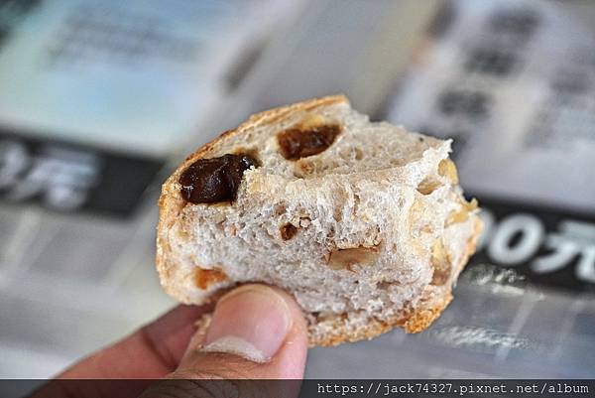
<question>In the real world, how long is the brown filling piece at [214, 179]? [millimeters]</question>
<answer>approx. 17 millimeters</answer>
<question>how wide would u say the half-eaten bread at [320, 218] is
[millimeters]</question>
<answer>approx. 68 millimeters</answer>
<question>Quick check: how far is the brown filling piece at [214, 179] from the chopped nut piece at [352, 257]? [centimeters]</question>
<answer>approx. 3.3 centimeters</answer>
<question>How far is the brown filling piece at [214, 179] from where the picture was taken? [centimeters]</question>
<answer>approx. 21.7 centimeters</answer>
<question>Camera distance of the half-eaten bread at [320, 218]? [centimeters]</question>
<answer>approx. 21.4 centimeters</answer>
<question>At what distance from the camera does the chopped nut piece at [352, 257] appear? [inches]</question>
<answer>approx. 8.7 inches</answer>
